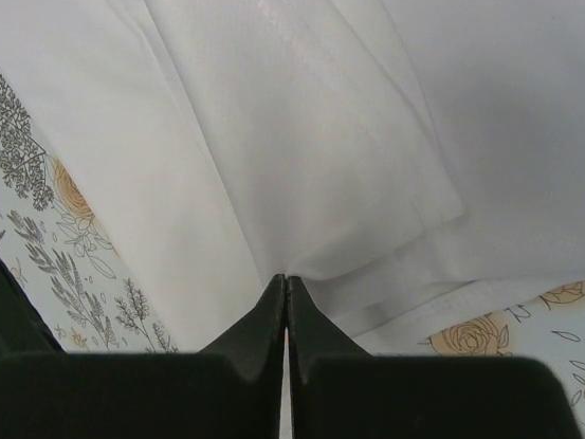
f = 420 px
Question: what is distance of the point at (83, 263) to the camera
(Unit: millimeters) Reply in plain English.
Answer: Seen from the camera, the point at (83, 263) lies at a depth of 245 millimeters.

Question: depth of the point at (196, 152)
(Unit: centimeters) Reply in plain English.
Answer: The camera is separated from the point at (196, 152) by 18.9 centimeters.

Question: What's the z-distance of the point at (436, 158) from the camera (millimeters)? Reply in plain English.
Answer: Along the camera's viewing axis, the point at (436, 158) is 147 millimeters out.

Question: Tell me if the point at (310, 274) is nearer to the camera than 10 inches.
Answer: Yes.

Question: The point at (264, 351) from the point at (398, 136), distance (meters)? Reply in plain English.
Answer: The distance from the point at (264, 351) to the point at (398, 136) is 0.099 meters.

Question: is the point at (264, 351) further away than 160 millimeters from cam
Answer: No.

